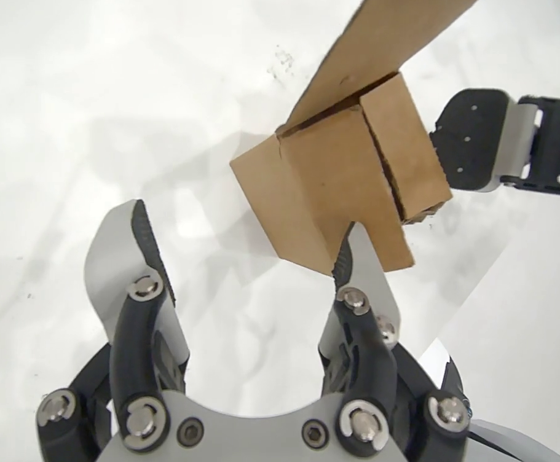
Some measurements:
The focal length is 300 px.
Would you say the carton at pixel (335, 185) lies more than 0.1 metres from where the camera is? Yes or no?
yes
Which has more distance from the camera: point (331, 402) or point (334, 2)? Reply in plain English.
Point (334, 2), I'd say.
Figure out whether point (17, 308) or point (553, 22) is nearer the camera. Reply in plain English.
Point (17, 308) is closer.
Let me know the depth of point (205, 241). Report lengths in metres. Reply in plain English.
About 0.196 metres from the camera.
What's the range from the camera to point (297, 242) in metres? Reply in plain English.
0.179 metres, roughly.
